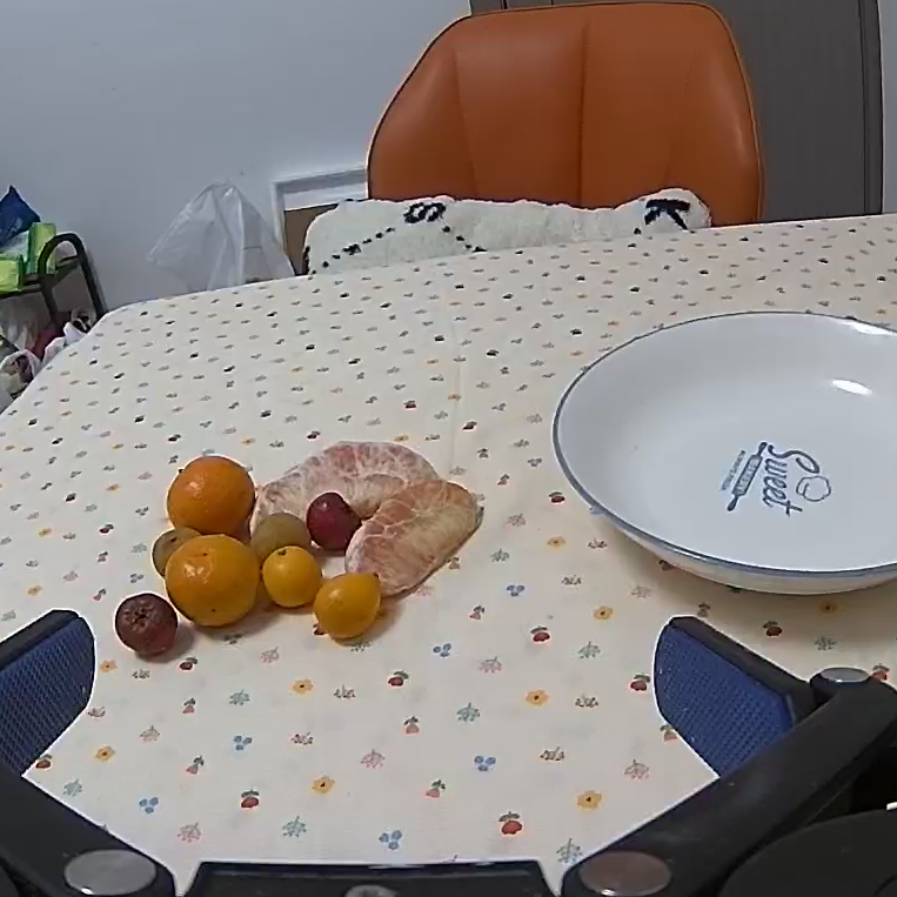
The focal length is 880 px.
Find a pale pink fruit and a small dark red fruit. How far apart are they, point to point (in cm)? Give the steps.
Pale pink fruit: pixel (419, 528), depth ≈ 37.6 cm
Small dark red fruit: pixel (145, 618), depth ≈ 35.0 cm
Gap in the image plane ≈ 12.0 cm
Depth gap = 37.6 − 35.0 = 2.6 cm
Straight-line distance = √(gap in the image plane² + depth gap²) = √(12.0² + 2.6²) = 12.3 cm
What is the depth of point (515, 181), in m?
1.01
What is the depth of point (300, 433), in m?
0.50
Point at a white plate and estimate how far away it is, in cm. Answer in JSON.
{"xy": [785, 454], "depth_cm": 38.0}
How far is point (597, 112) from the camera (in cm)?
94.1
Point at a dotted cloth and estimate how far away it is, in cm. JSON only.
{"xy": [491, 724], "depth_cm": 29.2}
